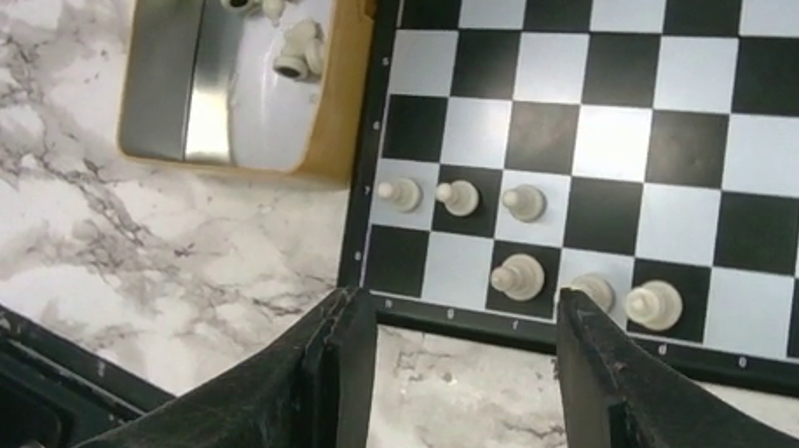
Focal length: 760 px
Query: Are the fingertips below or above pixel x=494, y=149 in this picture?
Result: Below.
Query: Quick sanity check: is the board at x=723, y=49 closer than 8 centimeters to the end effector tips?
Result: No.
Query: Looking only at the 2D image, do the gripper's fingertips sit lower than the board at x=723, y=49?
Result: Yes.
